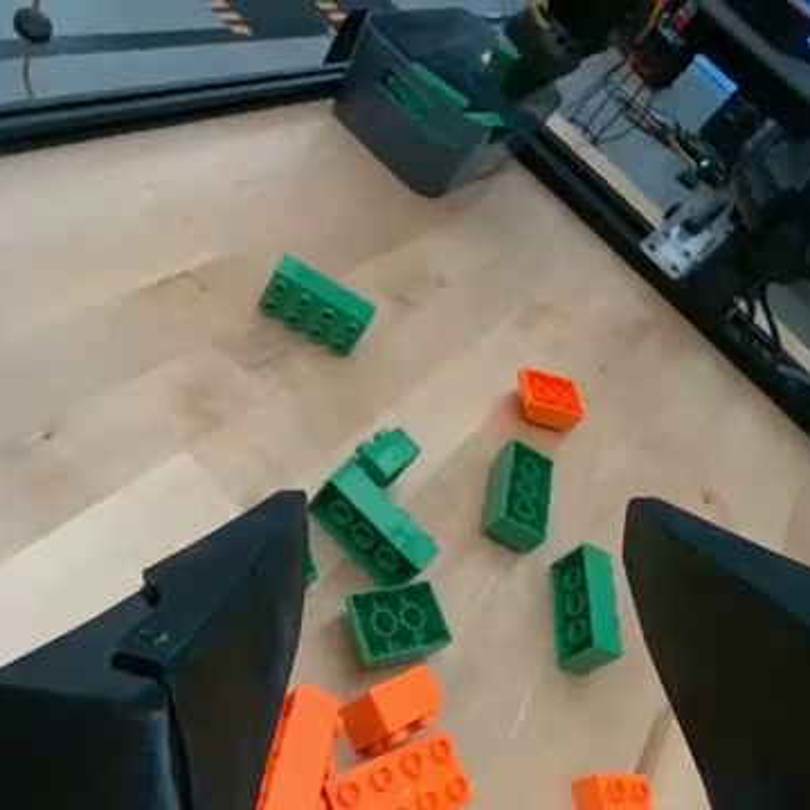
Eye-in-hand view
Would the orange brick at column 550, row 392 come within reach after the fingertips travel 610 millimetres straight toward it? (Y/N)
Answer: Y.
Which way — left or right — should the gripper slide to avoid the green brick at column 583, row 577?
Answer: Left.
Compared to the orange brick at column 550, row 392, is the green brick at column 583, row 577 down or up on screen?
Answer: Down.
